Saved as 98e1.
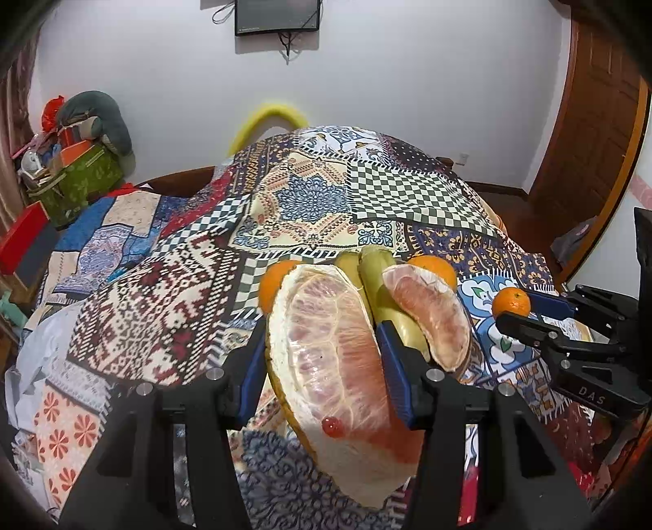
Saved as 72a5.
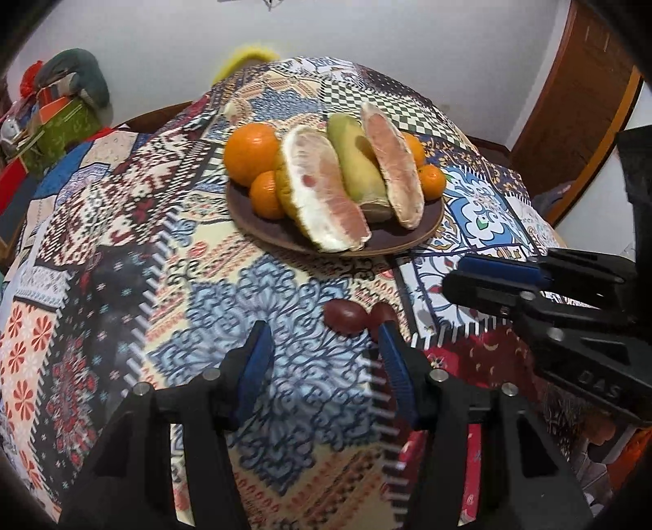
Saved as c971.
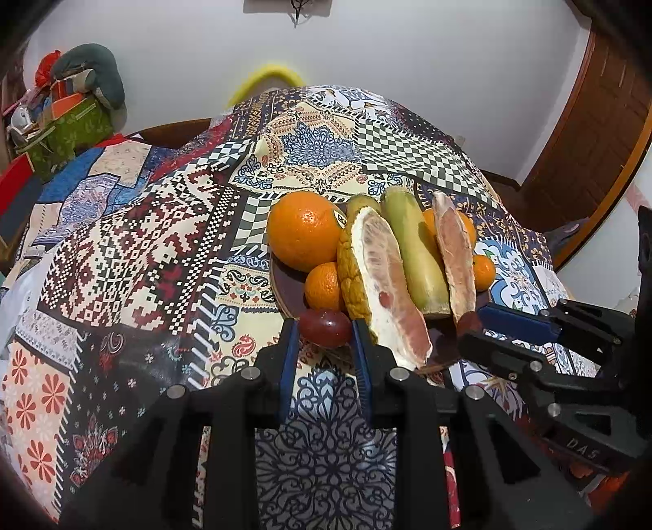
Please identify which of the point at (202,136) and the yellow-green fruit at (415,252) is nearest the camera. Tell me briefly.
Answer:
Pretty sure it's the yellow-green fruit at (415,252).
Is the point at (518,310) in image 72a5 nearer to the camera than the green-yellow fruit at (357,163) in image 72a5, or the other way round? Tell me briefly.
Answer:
The point at (518,310) in image 72a5.
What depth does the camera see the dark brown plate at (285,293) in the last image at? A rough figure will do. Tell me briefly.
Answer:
17 cm from the camera.
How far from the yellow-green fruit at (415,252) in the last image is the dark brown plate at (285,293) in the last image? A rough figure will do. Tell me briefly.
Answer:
I'd say 10 cm.
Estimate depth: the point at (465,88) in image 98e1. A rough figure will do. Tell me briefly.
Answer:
108 cm or so.
